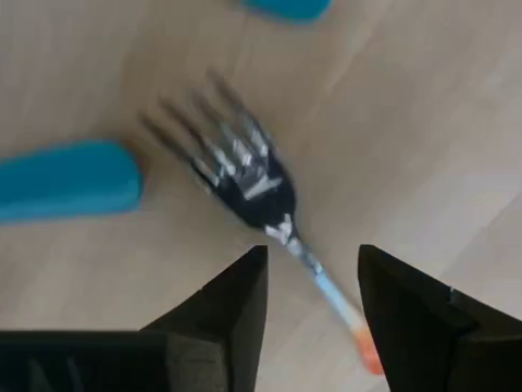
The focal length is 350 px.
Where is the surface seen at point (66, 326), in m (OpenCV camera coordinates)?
(-0.059, 0.040, 0.110)

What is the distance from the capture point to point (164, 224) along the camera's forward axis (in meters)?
0.099

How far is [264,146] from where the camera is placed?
0.308 feet

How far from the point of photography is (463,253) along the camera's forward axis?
0.141 m

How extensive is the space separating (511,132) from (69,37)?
129 mm

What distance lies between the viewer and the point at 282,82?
8.6cm

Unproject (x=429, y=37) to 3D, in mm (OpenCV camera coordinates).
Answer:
(44, -41, 89)

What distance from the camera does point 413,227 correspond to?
0.125 metres

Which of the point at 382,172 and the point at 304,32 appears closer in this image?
the point at 304,32

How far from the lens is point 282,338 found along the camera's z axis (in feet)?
0.458

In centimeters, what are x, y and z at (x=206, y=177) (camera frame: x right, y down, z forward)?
(-1.4, -0.5, 9.4)

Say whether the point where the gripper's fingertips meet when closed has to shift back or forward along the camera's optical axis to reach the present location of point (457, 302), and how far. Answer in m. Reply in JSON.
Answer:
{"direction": "back", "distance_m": 0.042}

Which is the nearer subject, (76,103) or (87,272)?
(76,103)

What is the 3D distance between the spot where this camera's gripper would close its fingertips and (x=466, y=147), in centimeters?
6.2

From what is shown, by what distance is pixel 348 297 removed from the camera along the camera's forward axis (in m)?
0.137

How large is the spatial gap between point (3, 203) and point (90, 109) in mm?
30

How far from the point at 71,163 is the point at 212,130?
0.033m

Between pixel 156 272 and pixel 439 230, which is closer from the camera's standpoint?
pixel 156 272

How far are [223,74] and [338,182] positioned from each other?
1.85 inches

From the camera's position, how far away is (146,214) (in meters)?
0.096

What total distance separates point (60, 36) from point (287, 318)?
0.112 meters

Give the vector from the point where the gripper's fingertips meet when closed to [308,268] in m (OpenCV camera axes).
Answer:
(0.001, 0.006, 0.014)

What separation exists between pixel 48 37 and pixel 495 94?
118mm

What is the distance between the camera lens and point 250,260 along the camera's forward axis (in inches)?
3.63

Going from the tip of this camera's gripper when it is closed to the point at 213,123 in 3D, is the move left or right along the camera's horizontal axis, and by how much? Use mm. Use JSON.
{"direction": "left", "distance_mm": 27}

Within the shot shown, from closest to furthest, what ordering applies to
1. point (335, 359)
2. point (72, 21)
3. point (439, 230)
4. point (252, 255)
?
point (72, 21), point (252, 255), point (439, 230), point (335, 359)

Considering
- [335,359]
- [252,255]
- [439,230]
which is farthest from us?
[335,359]
